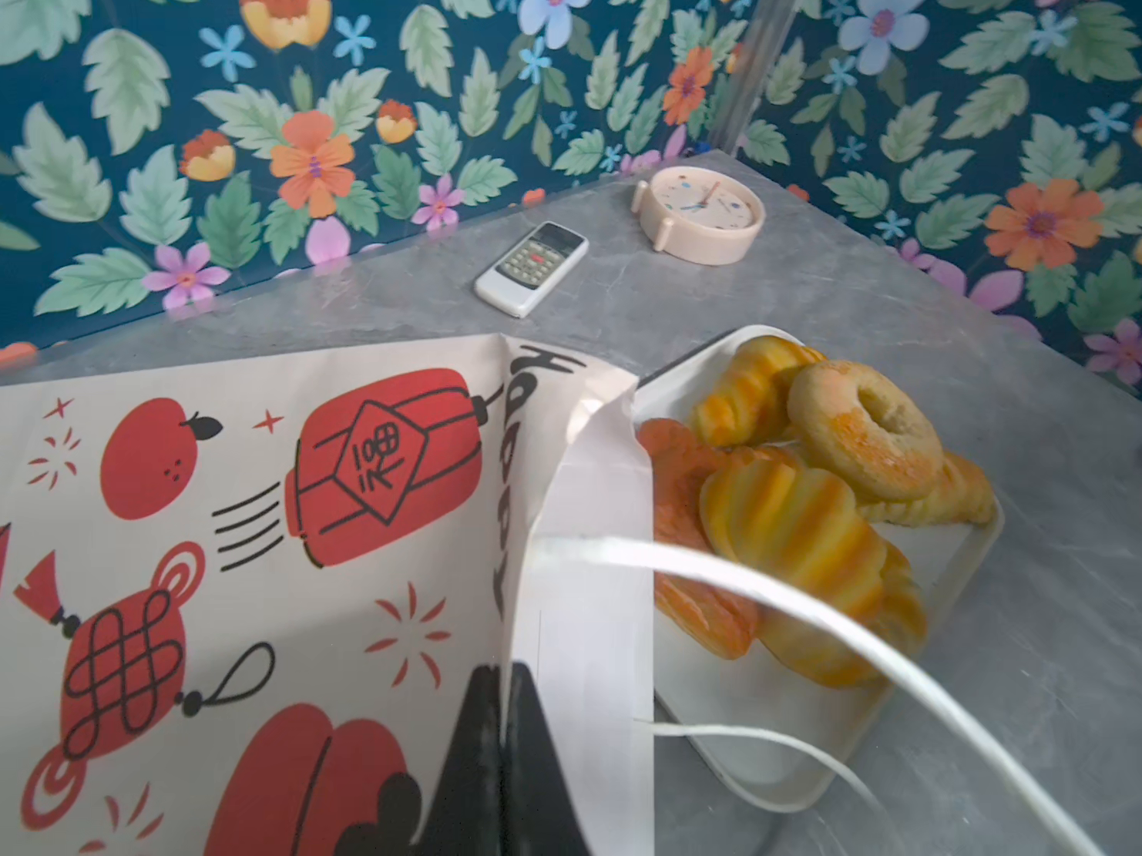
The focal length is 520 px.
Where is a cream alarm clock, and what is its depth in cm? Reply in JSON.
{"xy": [701, 216], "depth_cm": 54.0}
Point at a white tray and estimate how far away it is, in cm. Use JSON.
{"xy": [747, 691], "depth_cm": 28.1}
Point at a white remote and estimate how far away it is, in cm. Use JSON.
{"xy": [547, 254], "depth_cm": 49.2}
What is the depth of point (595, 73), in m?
0.558
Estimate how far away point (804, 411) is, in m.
0.336
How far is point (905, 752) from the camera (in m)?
0.274
